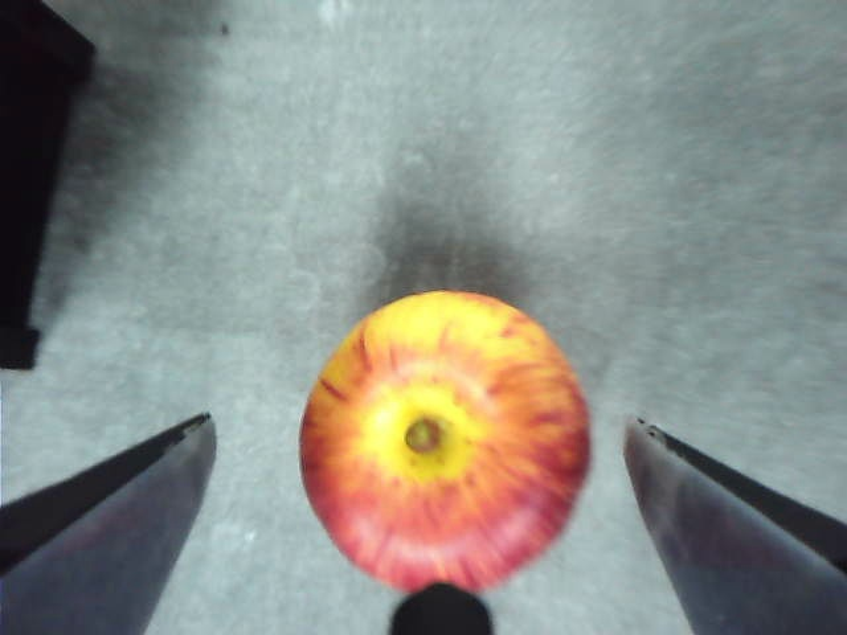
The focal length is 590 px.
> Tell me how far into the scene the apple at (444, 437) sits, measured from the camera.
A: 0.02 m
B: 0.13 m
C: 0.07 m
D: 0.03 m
B
